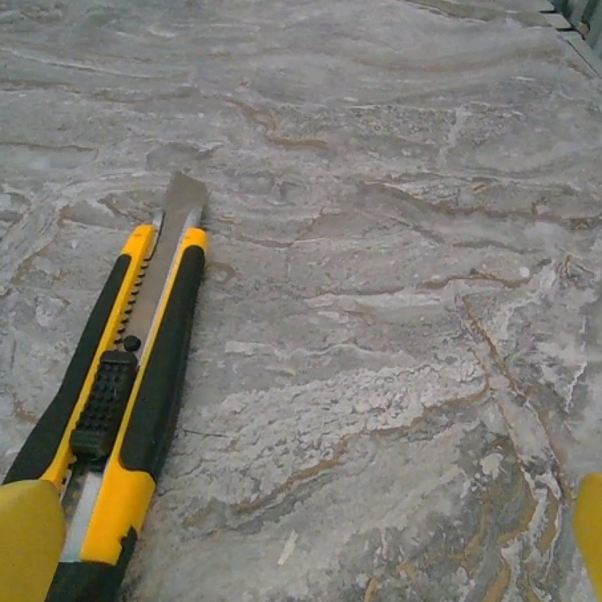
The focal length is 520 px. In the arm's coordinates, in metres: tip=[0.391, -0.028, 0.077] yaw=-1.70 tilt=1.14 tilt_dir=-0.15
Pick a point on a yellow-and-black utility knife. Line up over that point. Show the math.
Yellow-and-black utility knife: pixel (133, 387)
Where the gripper would land: (312, 581)
Error right in the picture ≈ -0.055 m
Error up in the picture ≈ 0.049 m
Picture right, in the arm's axes = (cos(yaw), sin(yaw)) = (cos(-1.70), sin(-1.70)) = (-0.129, -0.992)
Picture up, in the arm's axes = (-sin(yaw), cos(yaw)) = (0.992, -0.129)
Move = error right × picture right + error up × picture up = -0.055 × (-0.129, -0.992) + 0.049 × (0.992, -0.129) = (0.056, 0.048) m
Goal = tip + move = (0.391, -0.028) + (0.056, 0.048) = (0.447, 0.020) m
Distance to move = √(0.056² + 0.048²) = 0.074 m
Lined up before moving (within 0.02 m)? 0.074 ≥ 0.02, so no
